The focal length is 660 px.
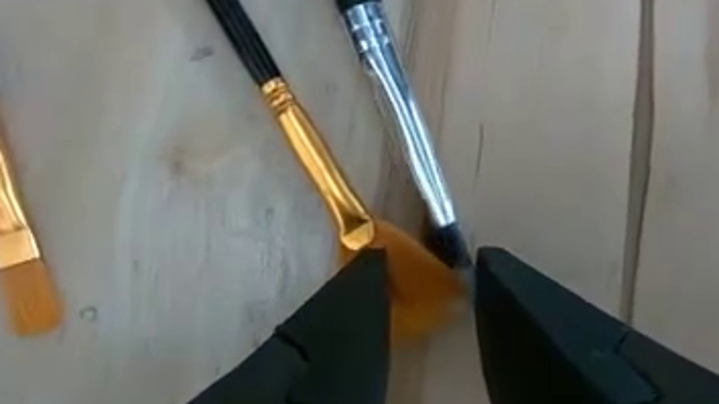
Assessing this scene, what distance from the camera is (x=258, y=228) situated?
115 millimetres

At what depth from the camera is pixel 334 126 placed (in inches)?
4.58

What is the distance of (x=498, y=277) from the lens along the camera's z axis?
9.2 centimetres

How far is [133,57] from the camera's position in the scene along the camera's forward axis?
0.119 meters

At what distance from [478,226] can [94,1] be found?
0.080 meters

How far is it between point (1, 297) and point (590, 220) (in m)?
0.101

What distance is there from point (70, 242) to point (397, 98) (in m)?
0.062

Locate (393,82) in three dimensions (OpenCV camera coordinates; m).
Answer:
(0.006, -0.021, 0.117)

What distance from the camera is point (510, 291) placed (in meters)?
0.087

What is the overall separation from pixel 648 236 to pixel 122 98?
9.5cm

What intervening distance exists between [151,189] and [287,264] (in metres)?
0.027

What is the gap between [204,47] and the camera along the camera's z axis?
119 mm

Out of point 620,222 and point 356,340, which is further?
point 620,222

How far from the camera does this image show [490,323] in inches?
3.77

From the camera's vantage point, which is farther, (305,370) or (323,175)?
(323,175)

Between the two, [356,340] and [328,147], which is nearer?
[356,340]

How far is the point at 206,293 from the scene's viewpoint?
114 mm

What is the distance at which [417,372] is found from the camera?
4.35 inches

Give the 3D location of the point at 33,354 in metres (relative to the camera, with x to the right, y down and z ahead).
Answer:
(-0.054, 0.025, 0.113)

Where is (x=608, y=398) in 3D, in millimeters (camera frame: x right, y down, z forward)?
(23, 18, 61)

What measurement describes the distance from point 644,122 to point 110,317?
0.098m
